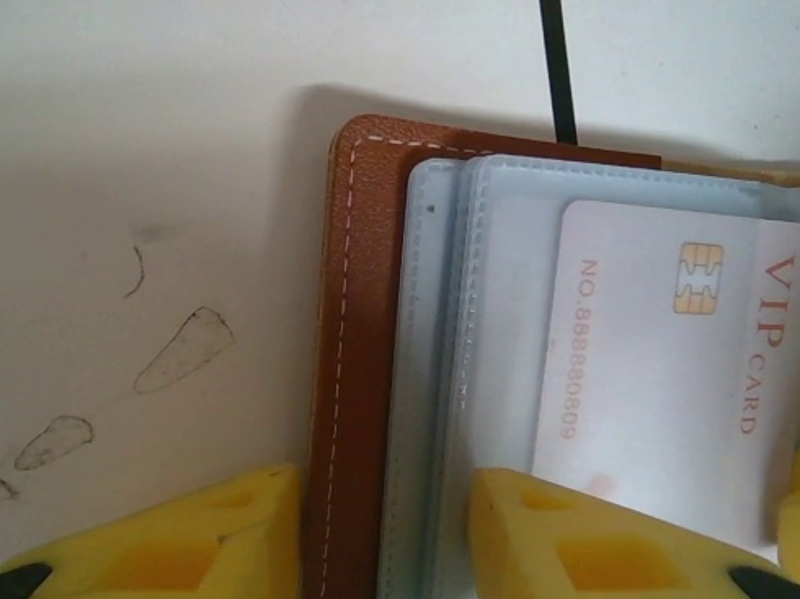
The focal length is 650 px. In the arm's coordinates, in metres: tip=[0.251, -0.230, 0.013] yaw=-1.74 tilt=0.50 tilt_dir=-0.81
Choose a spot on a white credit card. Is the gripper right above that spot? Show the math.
White credit card: pixel (675, 358)
Where the gripper would land: (387, 498)
Error right in the picture ≈ 0.045 m
Error up in the picture ≈ 0.019 m
Picture right, in the arm's axes = (cos(yaw), sin(yaw)) = (cos(-1.74), sin(-1.74)) = (-0.168, -0.986)
Picture up, in the arm's axes = (-sin(yaw), cos(yaw)) = (0.986, -0.168)
Move = error right * picture right + error up * picture up = 0.045 * (-0.168, -0.986) + 0.019 * (0.986, -0.168) = (0.011, -0.048) m
Goal = tip + move = (0.251, -0.230) + (0.011, -0.048) = (0.262, -0.278) m
Length of the move = sqrt(0.011^2 + (-0.048)^2) = 0.049 m
Lined up (within 0.02 m)? 0.049 >= 0.02, so no
